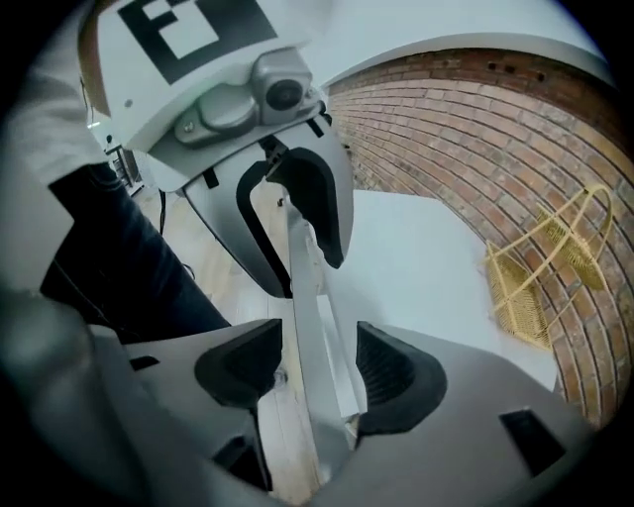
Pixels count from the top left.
Tell me the distance between the camera and the spot at (399,291). Report lengths in cm. Leave out the unit.
Answer:
21.4
Tell me the distance between the camera and the spot at (351,305). Report lengths in cm. Leave out the unit.
Answer:
19.4
Tell me the distance between the camera and the spot at (394,223). Report lengths in cm. Leave out the unit.
Answer:
34.2
Tell me the distance between the camera and the spot at (264,132). Report lengths in cm. Leave out the unit.
Answer:
9.2
Tell me the distance between the camera and the spot at (280,280). Report lengths in cm. Leave out the unit.
Answer:
11.6
Tell me the distance between the camera and the spot at (210,266). Report lengths in cm. Leave out the unit.
Answer:
101.2
